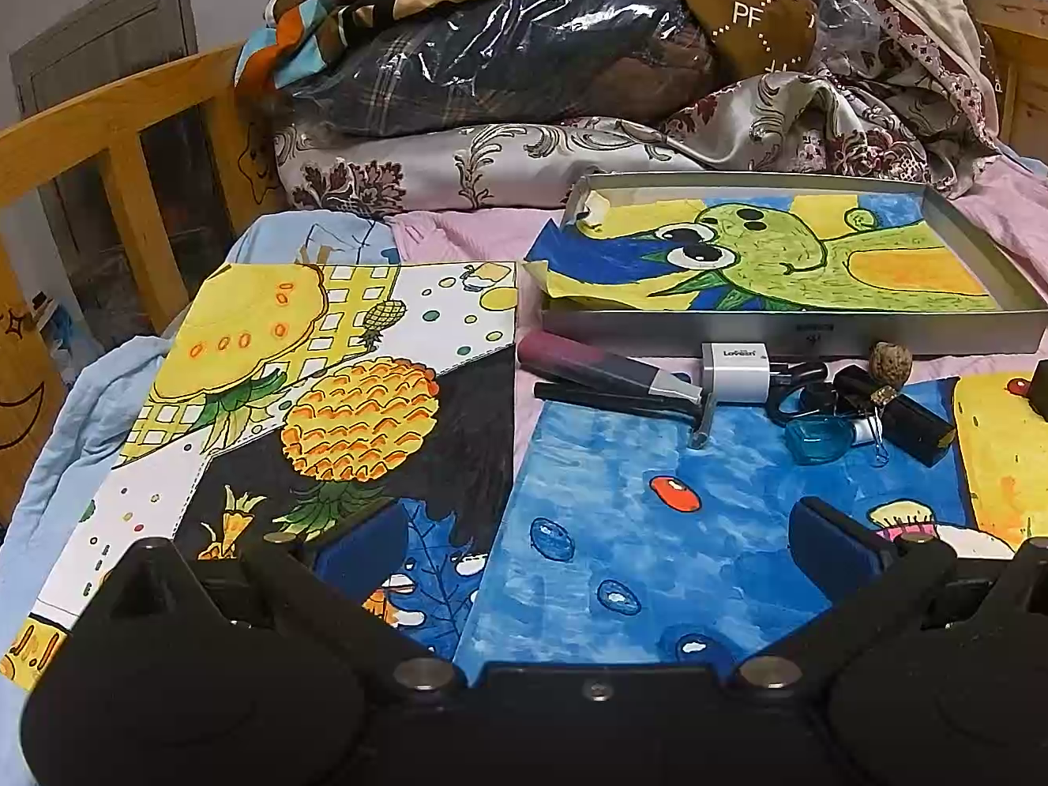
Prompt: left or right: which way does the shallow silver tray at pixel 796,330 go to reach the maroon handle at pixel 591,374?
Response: Left

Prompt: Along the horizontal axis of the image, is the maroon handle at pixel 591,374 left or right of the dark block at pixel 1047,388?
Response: Left

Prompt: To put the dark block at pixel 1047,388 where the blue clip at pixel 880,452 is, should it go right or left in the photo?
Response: Left

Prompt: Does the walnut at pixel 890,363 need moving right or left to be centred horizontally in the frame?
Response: Left

